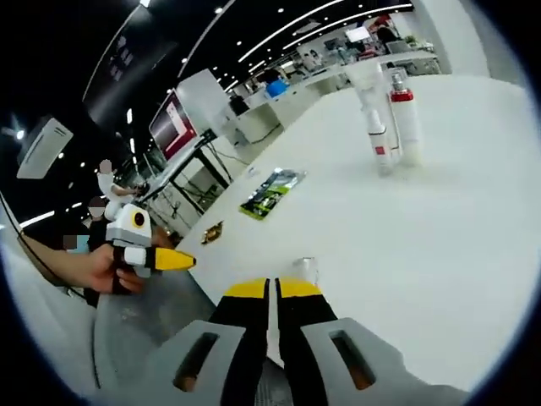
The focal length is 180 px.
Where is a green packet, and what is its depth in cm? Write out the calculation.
Location: (270, 189)
Edges: (248, 215), (293, 170)
Size in the image = √((293 − 248)² + (215 − 170)²) = 64 px
Real size ≈ 15.9 cm
Depth = focal length × real size ÷ size in the image = 180 × 15.9 ÷ 64 = 44.7 cm
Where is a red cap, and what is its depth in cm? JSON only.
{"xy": [402, 96], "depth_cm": 16.8}
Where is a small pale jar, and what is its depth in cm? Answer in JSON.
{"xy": [304, 268], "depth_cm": 22.9}
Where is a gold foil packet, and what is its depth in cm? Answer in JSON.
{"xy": [211, 231], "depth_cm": 43.5}
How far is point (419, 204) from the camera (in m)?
0.19
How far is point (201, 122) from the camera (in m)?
4.23
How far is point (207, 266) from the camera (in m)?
0.34
